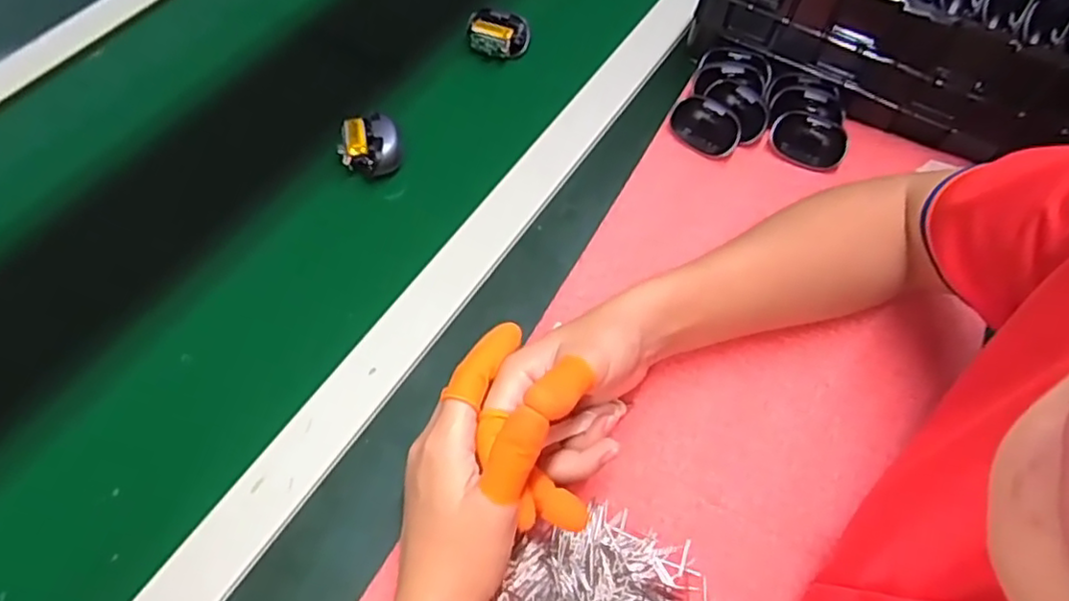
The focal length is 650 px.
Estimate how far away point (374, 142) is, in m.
0.513
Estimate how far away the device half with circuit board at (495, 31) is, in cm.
60.5
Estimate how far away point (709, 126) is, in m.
0.522
